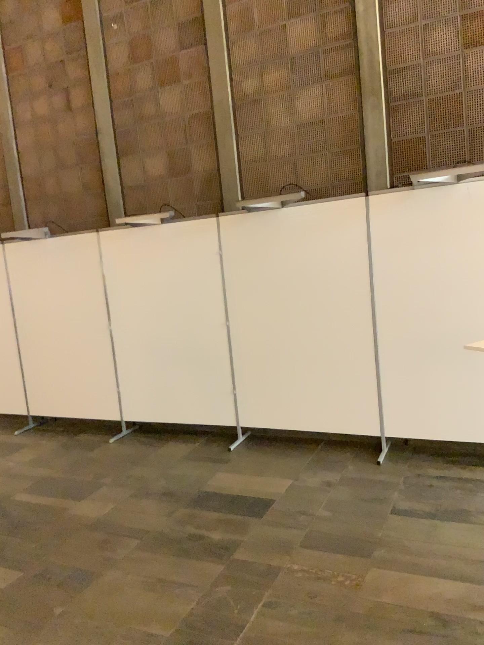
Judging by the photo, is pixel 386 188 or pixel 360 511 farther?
pixel 386 188

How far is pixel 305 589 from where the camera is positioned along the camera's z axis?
255 cm

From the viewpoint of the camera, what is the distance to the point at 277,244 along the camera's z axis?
13.9ft

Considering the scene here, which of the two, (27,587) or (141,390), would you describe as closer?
(27,587)

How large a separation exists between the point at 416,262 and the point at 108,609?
112 inches

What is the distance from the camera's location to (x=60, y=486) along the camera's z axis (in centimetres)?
399

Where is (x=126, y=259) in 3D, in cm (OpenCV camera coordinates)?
(-103, -50, 484)

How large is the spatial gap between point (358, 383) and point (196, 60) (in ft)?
9.74

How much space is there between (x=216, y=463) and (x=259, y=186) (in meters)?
2.27

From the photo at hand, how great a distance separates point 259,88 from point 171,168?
1039 millimetres

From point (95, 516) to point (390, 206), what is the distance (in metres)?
2.90

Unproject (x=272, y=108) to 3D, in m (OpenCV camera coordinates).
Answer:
(0.25, -1.66, 4.30)

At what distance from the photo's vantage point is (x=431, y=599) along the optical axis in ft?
7.93

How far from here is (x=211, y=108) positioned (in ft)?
14.8

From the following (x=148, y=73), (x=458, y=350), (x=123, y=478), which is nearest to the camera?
(x=458, y=350)

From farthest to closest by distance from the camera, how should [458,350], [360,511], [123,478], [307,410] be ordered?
[307,410], [123,478], [458,350], [360,511]

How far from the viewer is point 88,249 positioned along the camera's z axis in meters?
5.00

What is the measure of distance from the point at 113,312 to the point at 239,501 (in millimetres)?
2243

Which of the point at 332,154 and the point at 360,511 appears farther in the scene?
the point at 332,154

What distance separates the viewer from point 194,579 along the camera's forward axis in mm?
2713

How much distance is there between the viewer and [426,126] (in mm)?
3846

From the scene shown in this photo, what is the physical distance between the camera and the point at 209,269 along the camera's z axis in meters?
4.51

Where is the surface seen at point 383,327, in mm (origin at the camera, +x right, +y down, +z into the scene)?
(1046, 89, 3961)
